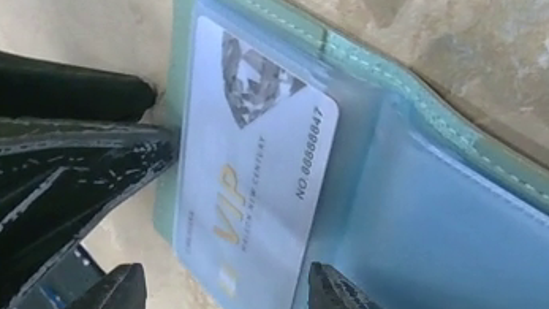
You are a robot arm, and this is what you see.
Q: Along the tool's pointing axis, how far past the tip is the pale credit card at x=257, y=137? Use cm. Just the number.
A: 3
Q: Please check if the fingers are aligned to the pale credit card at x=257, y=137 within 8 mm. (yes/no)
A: No
